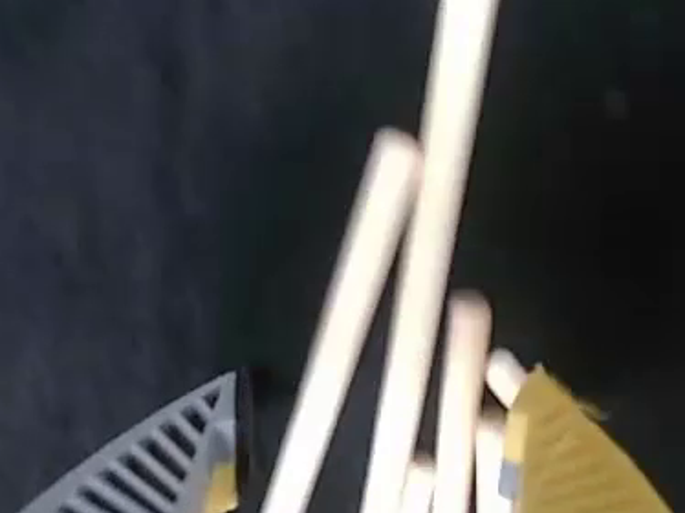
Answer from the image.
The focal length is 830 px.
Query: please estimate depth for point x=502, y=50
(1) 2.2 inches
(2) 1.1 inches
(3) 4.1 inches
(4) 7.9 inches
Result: (3)
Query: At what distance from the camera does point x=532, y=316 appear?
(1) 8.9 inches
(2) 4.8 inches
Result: (2)
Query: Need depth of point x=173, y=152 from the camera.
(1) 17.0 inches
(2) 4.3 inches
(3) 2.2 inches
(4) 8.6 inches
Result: (2)
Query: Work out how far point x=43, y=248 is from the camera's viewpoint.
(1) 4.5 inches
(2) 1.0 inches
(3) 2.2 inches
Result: (1)
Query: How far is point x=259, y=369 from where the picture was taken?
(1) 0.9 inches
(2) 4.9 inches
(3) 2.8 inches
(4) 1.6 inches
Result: (2)
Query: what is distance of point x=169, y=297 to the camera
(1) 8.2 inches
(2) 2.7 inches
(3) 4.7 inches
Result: (3)
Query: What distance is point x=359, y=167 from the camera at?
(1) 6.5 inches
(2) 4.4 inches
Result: (2)
